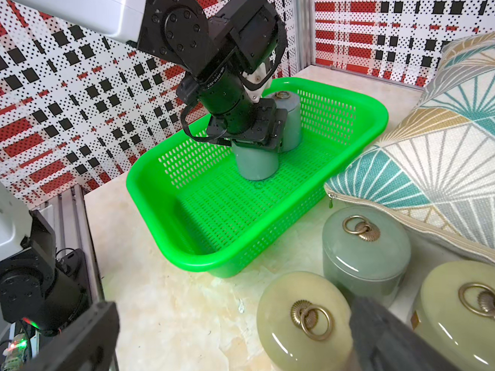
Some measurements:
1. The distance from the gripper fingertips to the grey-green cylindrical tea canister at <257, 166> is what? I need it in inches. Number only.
14.0
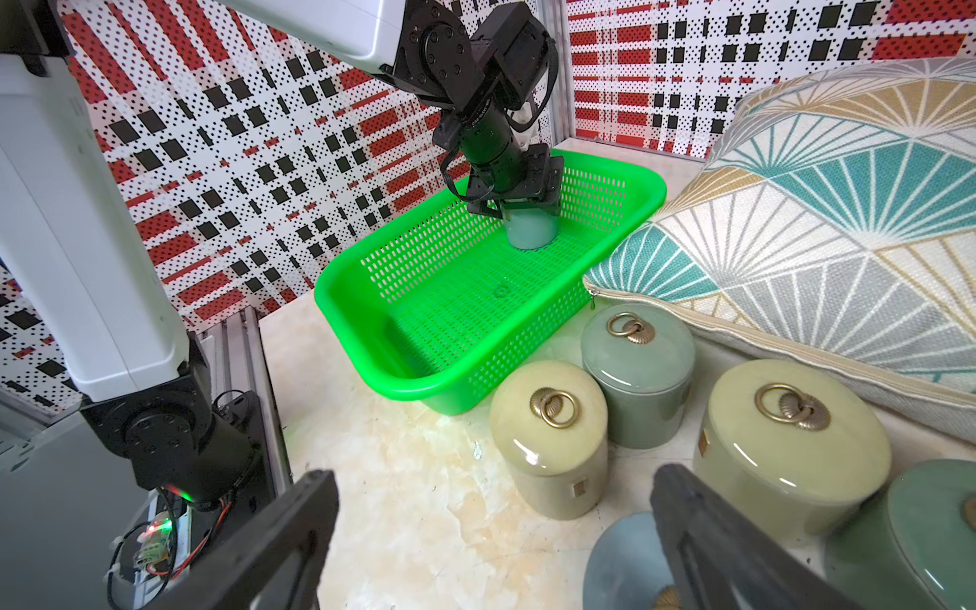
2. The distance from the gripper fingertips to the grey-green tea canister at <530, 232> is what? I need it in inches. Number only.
16.4
